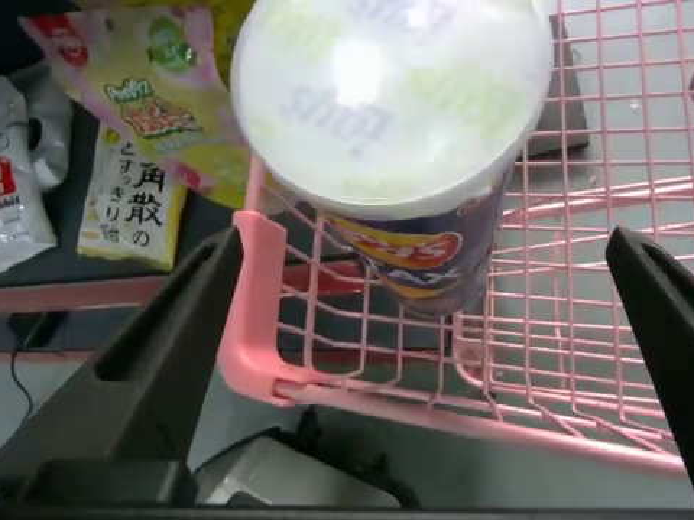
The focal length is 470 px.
Operator: Estimate depth: pixel (496, 133). In centimeters, please. Just the number.
Robot: 9.1
Operator: Tell me how much more distant pixel (88, 143) is than pixel (284, 150). In centimeters, please. Just the number.
Robot: 50.5
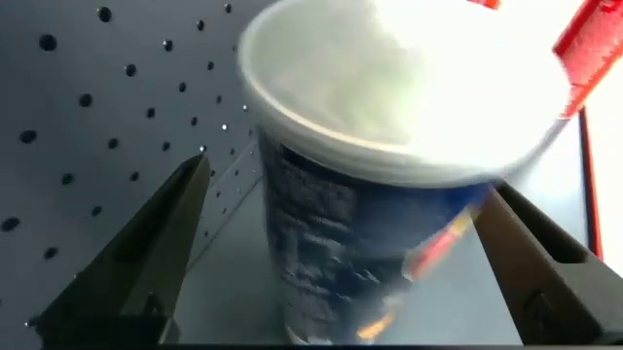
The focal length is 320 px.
Operator: Estimate depth: pixel (264, 280). In centimeters, please. Just the number.
Robot: 25.0
Operator: Tell me how much more distant pixel (597, 24) is than pixel (440, 264). In centimeters, please. Just the number.
Robot: 4.4
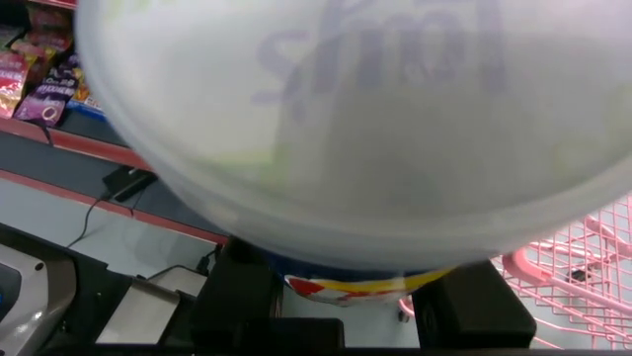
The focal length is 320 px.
Operator: Estimate depth: pixel (87, 146). In centimeters, please. Just the number.
Robot: 73.1
Operator: Tell me how much more distant pixel (50, 37) is than pixel (40, 311). In centimeters, please. Just the number.
Robot: 54.3
